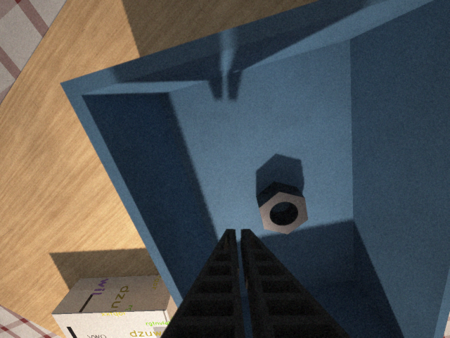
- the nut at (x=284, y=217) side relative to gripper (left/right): right
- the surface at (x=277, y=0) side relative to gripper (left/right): right
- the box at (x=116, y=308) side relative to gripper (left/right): left
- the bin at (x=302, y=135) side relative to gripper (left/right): right
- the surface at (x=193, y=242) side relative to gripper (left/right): left
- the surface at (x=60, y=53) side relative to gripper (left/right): left
